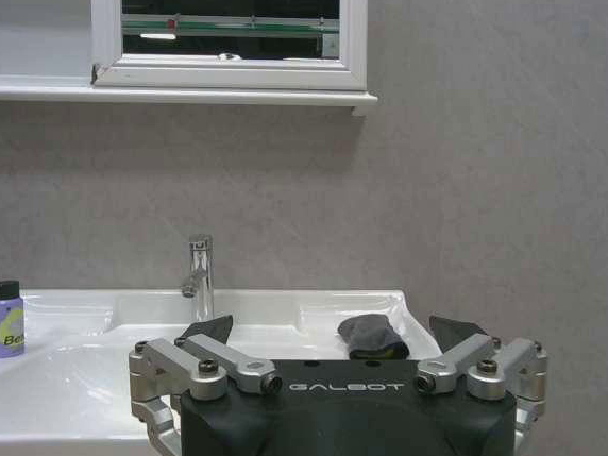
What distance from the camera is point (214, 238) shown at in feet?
2.782

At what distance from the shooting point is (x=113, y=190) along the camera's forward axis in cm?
83.7

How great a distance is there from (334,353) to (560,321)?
21.07 inches

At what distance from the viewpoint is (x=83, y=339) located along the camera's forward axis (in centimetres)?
76.1

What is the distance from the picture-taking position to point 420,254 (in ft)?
2.827

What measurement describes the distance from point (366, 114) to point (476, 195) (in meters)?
0.286

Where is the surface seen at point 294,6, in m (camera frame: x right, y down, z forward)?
(-0.016, -0.399, 0.740)

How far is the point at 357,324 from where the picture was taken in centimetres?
71.0

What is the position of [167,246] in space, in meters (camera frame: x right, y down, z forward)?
(-0.279, 0.037, 0.848)

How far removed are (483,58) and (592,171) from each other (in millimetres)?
335

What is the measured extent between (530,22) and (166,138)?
30.62 inches

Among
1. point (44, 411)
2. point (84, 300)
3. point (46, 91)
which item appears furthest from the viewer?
point (84, 300)

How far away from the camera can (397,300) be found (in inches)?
32.85

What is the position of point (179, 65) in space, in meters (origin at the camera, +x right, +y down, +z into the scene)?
(-0.216, -0.282, 0.717)

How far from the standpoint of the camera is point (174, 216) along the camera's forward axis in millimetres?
844

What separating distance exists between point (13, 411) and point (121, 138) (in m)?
0.505

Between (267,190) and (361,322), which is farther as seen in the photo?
(267,190)

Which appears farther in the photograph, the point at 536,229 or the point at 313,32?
the point at 536,229

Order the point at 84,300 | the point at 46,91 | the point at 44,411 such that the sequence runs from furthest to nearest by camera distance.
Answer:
the point at 84,300, the point at 46,91, the point at 44,411

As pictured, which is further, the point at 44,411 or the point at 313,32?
the point at 313,32

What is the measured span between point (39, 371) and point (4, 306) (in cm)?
11.8

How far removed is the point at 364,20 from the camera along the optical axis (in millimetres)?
715

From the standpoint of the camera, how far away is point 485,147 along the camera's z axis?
2.777ft
